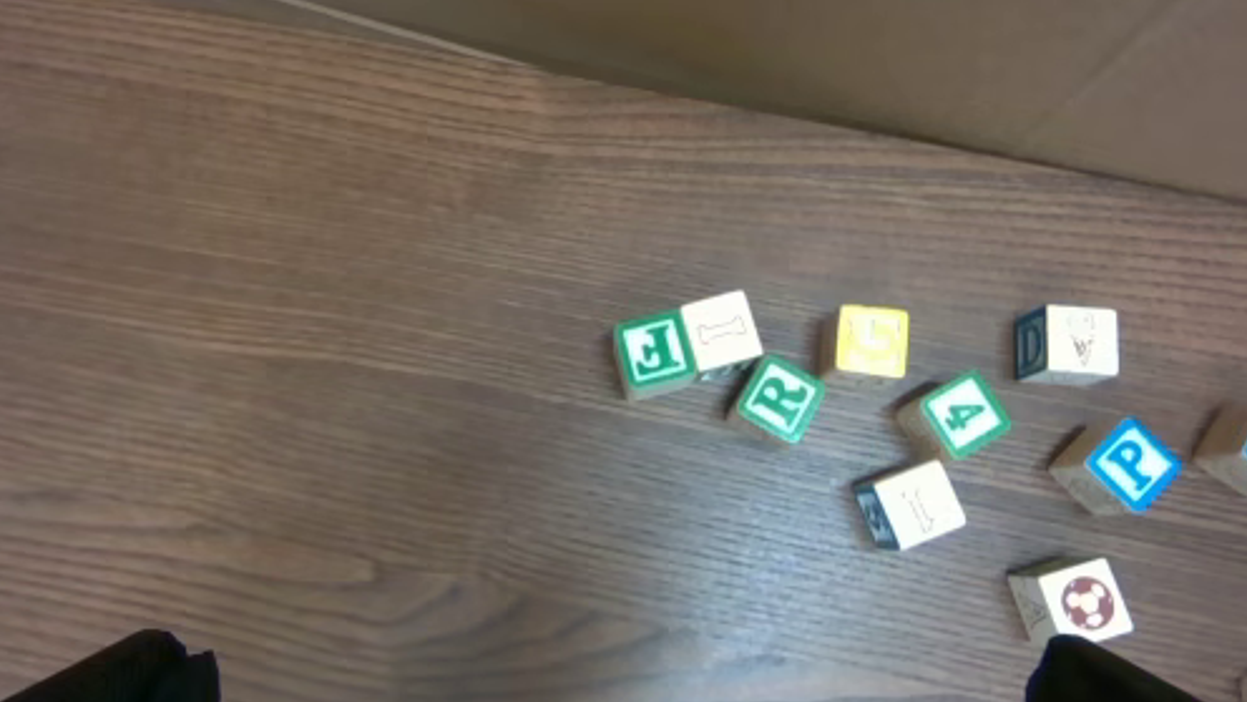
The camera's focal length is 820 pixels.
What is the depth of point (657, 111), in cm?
41.1
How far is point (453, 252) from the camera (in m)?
0.398
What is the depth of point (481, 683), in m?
0.360
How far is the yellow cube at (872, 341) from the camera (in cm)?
35.9
